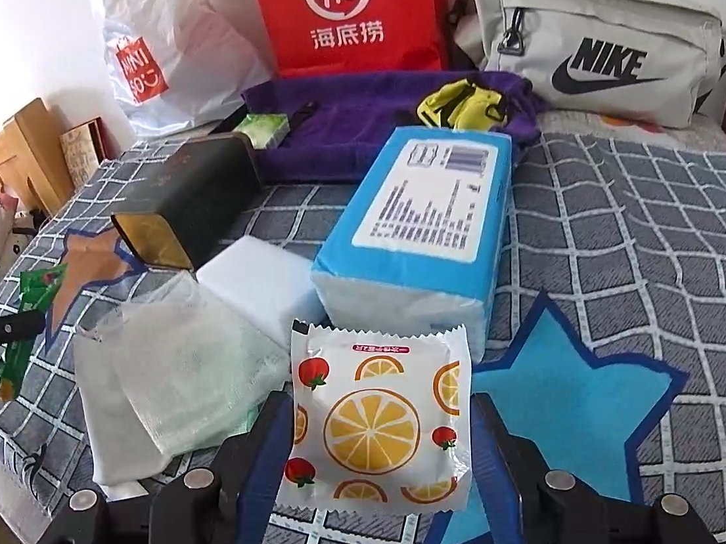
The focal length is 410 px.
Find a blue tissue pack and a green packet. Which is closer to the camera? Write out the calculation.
Blue tissue pack: pixel (409, 258), depth ≈ 19.5 cm
Green packet: pixel (41, 285), depth ≈ 23.0 cm
Compare the depths: 19.5 < 23.0
Answer: blue tissue pack
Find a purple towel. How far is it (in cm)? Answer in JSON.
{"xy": [307, 155], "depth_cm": 33.1}
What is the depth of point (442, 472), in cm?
11.1
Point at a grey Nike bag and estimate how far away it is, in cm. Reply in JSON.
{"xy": [592, 45], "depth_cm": 34.4}
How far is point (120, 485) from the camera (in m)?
0.174
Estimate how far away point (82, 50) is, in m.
0.576
